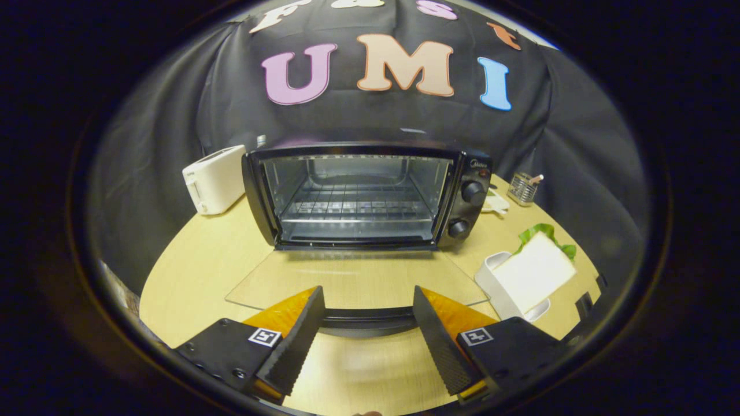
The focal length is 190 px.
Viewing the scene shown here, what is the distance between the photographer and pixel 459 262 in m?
0.295

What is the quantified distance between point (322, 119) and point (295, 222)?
493 millimetres

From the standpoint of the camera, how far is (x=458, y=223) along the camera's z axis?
27.5 cm

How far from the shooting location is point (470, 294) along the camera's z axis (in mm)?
240

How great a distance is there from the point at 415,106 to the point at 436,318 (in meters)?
0.699

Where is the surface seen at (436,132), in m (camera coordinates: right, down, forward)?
(0.234, -0.359, 0.619)

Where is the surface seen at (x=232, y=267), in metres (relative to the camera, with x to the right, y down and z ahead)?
(-0.257, 0.107, 0.260)

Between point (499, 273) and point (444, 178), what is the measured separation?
0.677 ft

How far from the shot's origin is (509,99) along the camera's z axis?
0.487m

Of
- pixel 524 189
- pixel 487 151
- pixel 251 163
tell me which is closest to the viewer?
pixel 251 163

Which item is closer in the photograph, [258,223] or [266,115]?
[258,223]

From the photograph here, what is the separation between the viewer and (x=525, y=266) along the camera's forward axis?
21.7 cm

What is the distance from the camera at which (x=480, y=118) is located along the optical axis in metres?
0.569

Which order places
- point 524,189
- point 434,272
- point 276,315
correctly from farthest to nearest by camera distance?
1. point 524,189
2. point 434,272
3. point 276,315

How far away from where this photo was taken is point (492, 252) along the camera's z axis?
1.035 feet

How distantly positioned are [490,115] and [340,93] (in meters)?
0.592

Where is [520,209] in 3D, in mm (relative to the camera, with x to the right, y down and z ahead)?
(451, -22, 457)

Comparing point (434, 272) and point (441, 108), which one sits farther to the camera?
point (441, 108)

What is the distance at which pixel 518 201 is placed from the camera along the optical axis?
0.493 meters

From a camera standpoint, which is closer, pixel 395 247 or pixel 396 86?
pixel 395 247

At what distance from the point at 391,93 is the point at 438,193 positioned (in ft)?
1.680

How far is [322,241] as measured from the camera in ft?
0.945

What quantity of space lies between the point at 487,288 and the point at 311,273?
0.272 metres
